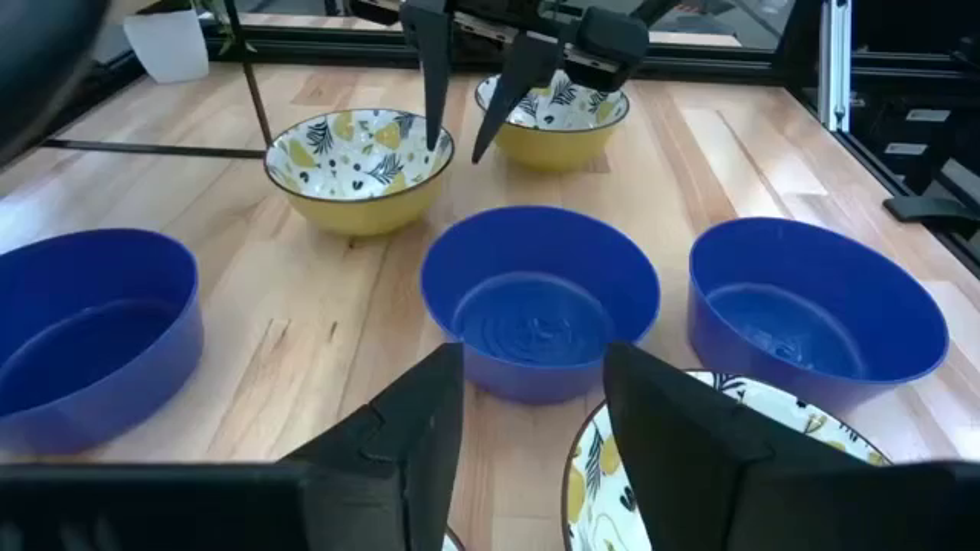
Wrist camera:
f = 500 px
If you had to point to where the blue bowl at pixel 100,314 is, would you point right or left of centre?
left

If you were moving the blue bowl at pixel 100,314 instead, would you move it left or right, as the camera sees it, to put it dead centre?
right

